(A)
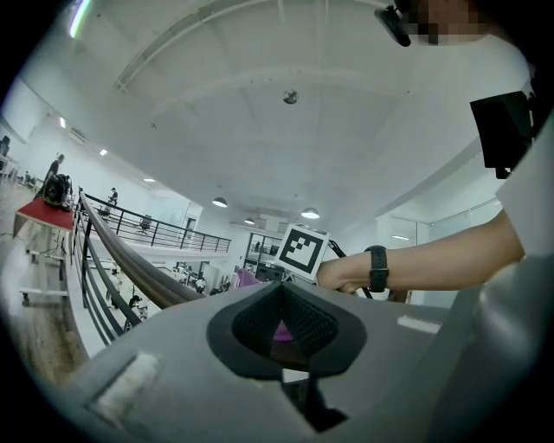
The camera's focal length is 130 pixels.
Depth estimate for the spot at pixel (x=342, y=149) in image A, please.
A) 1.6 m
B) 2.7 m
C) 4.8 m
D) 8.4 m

B) 2.7 m

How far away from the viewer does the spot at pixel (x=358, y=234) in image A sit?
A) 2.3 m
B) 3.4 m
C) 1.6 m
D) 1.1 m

B) 3.4 m

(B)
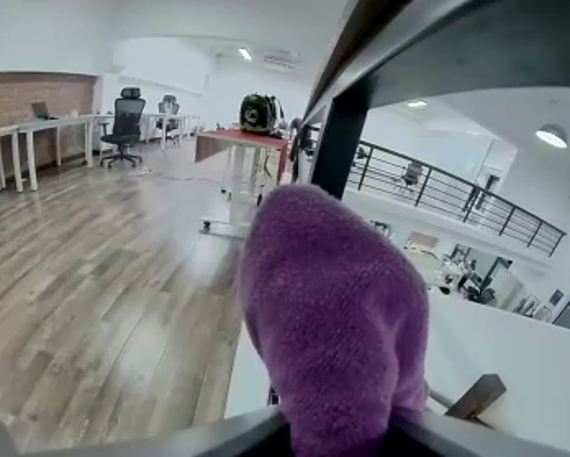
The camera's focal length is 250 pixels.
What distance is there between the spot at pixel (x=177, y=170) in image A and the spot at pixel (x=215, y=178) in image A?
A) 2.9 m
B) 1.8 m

B) 1.8 m

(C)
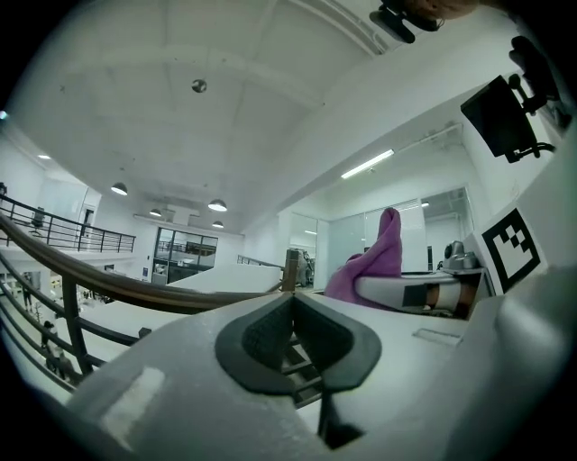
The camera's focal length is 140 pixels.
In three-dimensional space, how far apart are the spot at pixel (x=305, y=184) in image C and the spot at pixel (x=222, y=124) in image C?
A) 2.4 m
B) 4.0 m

A) 2.4 m

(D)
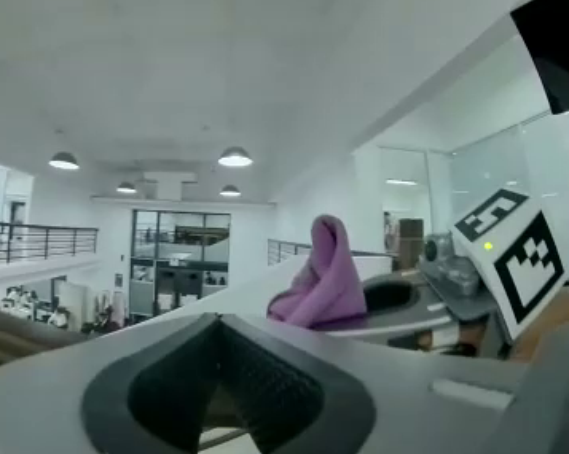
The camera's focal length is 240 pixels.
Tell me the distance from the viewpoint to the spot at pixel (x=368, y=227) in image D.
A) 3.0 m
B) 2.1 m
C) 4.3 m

A) 3.0 m

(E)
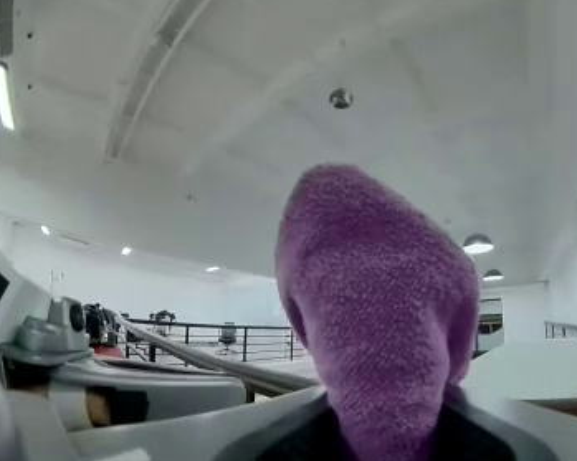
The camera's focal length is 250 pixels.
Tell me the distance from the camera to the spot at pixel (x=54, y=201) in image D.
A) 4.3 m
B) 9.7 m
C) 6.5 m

A) 4.3 m

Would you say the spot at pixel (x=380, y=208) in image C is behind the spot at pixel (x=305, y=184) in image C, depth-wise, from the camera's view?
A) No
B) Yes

B) Yes

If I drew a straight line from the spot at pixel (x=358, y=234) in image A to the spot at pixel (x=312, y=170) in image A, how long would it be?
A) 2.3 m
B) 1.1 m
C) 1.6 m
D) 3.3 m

A) 2.3 m

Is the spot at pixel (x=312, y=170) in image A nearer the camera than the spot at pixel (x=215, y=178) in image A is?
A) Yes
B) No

A) Yes

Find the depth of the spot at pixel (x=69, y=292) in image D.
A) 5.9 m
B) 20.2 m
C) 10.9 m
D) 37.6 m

A) 5.9 m

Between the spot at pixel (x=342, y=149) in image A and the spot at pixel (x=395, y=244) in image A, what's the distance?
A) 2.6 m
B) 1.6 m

A) 2.6 m

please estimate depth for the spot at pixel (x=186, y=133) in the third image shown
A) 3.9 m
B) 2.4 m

B) 2.4 m

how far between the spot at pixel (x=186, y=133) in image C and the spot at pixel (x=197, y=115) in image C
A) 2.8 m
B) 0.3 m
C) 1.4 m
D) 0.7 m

D) 0.7 m

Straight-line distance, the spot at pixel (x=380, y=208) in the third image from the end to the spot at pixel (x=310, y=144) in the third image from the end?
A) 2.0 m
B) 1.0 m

A) 2.0 m

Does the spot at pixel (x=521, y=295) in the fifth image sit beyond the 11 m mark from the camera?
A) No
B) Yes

A) No

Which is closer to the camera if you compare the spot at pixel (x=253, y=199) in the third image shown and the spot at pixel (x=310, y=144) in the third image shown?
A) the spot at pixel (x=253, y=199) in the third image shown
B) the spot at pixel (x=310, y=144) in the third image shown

B) the spot at pixel (x=310, y=144) in the third image shown

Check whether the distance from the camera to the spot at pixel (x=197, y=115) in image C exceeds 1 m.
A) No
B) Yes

B) Yes

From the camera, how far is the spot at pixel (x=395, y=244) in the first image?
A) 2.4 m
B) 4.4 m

A) 2.4 m

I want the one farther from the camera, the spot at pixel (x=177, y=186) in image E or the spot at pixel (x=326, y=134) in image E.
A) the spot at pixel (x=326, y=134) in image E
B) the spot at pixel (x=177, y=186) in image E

B) the spot at pixel (x=177, y=186) in image E

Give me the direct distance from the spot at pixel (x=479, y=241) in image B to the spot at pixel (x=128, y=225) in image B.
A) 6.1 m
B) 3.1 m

A) 6.1 m

